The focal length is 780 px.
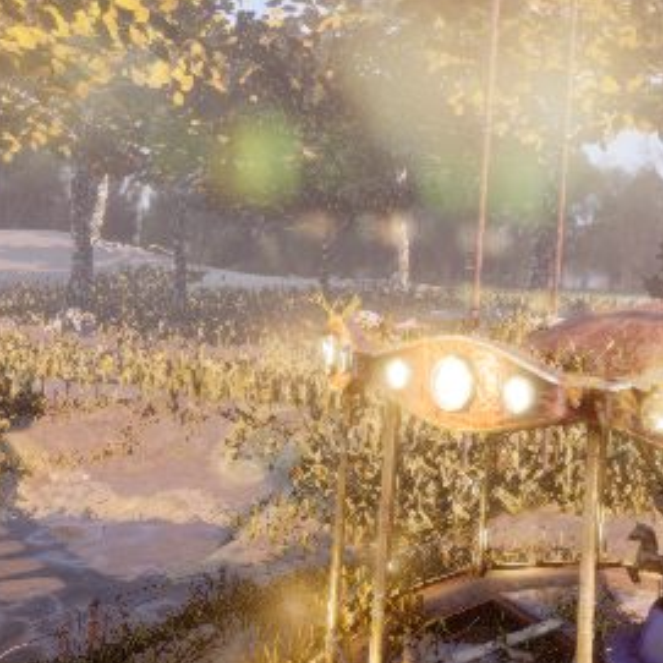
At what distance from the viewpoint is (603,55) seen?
38260 millimetres

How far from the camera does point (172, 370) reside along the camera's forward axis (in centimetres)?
3073

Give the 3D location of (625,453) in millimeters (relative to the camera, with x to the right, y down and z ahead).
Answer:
(7796, 3212, 19871)

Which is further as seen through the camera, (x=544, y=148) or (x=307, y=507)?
(x=544, y=148)

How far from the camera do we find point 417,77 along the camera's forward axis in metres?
57.9

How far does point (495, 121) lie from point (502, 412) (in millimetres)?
60214

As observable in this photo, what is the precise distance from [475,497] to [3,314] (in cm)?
4856

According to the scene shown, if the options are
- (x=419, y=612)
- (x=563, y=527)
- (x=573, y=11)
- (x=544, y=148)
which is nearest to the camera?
(x=419, y=612)

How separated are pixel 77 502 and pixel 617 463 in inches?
522

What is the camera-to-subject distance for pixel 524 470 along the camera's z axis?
17.2 metres

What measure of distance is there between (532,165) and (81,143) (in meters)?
33.3

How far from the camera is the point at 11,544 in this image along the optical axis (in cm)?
1846

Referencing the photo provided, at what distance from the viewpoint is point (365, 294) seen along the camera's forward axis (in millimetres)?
63312

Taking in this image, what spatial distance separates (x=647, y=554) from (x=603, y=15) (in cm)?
3613

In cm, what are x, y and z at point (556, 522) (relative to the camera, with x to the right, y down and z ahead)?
(476, 395, 1607)

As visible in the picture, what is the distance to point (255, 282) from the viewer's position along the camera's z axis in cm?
7938

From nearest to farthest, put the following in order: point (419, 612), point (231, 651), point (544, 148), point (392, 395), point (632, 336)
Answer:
point (392, 395) → point (632, 336) → point (419, 612) → point (231, 651) → point (544, 148)

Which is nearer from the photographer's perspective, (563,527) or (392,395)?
(392,395)

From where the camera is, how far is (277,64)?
47651mm

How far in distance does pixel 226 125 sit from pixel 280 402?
37154mm

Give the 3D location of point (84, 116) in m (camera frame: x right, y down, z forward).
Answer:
(-16.09, -14.81, 56.07)

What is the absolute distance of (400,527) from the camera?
16612 millimetres

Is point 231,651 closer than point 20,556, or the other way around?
point 231,651
